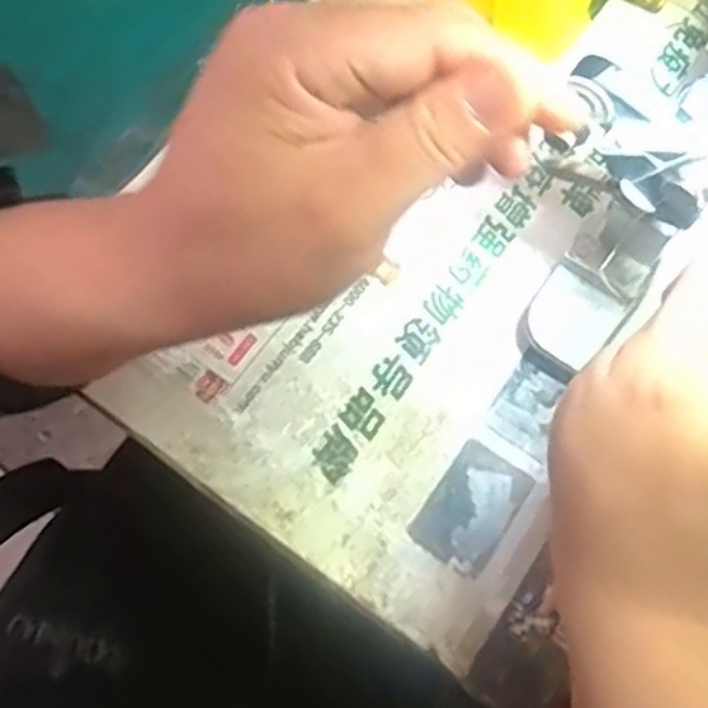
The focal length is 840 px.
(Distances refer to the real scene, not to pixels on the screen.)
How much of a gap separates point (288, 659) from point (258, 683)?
18 millimetres

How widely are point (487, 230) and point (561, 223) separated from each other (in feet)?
0.112

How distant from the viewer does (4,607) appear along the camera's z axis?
56.1 centimetres

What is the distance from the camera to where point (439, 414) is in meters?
0.354

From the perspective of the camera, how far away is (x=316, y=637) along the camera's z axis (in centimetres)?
46.9

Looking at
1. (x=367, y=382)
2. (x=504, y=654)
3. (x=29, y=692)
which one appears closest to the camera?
(x=504, y=654)

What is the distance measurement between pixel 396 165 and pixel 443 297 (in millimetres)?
167

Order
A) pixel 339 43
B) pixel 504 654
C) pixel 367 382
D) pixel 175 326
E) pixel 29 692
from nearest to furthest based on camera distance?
pixel 339 43, pixel 175 326, pixel 504 654, pixel 367 382, pixel 29 692

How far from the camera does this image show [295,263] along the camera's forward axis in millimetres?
216

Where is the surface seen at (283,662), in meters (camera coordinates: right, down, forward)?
(-0.032, 0.152, 0.468)

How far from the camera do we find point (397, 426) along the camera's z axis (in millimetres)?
355

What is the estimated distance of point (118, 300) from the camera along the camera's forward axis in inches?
9.65

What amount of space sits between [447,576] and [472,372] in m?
0.080

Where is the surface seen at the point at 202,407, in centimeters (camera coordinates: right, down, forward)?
(-5.9, 1.9, 36.4)

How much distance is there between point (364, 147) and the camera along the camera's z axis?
0.207m

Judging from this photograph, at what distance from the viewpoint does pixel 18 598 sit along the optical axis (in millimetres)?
560

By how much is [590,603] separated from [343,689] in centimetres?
25.3

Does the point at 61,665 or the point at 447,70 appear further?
the point at 61,665

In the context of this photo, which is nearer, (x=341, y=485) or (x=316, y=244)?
(x=316, y=244)

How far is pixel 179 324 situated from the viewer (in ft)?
0.796

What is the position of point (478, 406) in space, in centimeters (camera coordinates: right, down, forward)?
(5.3, 2.1, 35.3)

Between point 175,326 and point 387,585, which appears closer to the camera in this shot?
point 175,326

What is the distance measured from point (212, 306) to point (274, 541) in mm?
137
